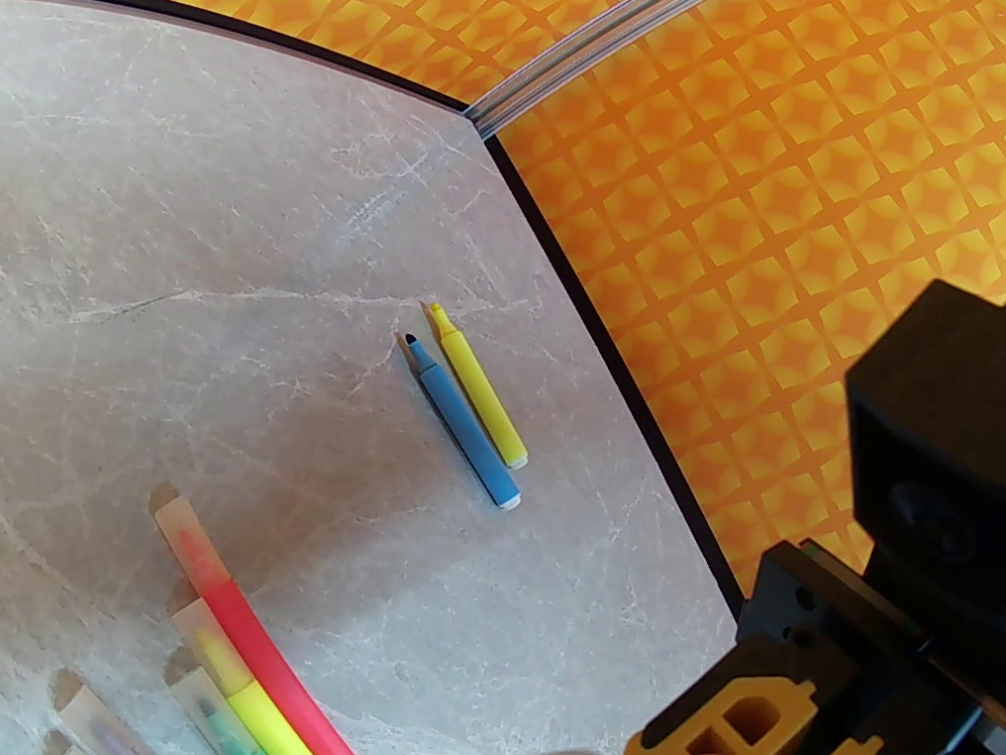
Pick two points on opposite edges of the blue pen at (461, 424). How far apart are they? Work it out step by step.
Physical size ≈ 12.2 cm
Opposite edges: (407, 335), (513, 507)
Apparent size = √((513 - 407)² + (507 - 335)²) = 202 px
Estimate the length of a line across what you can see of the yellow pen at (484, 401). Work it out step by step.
Physical size ≈ 12.1 cm
Opposite edges: (432, 304), (520, 466)
Apparent size = √((520 - 432)² + (466 - 304)²) = 184 px
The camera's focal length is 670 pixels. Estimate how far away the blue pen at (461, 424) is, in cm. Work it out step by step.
Distance from the camera = focal length · physical size / apparent size = 670 · 12.2 / 202 = 40.5 cm
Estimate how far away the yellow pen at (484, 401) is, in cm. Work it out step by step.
Distance from the camera = focal length · physical size / apparent size = 670 · 12.1 / 184 = 44.1 cm
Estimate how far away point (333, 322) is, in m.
0.35
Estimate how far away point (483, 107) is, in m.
0.71
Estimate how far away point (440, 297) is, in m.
0.46
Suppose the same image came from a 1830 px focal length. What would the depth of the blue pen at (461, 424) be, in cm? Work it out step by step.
Distance from the camera = focal length · physical size / apparent size = 1830 · 12.2 / 202 = 110.5 cm
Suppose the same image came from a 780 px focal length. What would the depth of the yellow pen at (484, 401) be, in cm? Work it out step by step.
Distance from the camera = focal length · physical size / apparent size = 780 · 12.1 / 184 = 51.3 cm
